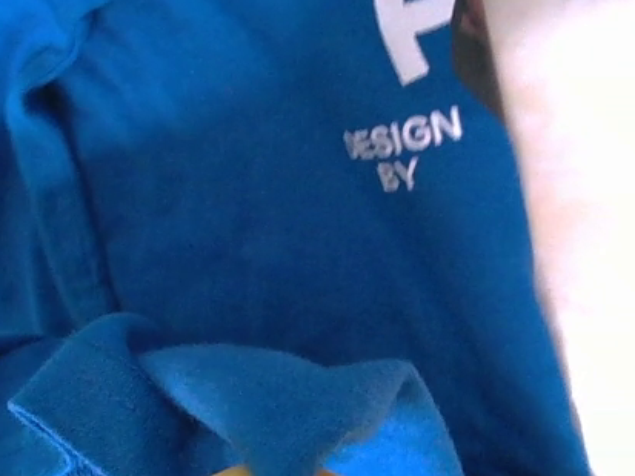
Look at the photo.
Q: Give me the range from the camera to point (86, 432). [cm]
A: 12.1 cm
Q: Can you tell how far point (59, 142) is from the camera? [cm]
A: 20.2 cm
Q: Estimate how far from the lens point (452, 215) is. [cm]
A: 16.4 cm
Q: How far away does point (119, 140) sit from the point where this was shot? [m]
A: 0.198 m
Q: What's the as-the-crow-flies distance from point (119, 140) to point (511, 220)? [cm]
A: 12.5 cm
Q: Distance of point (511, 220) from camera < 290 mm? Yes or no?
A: yes
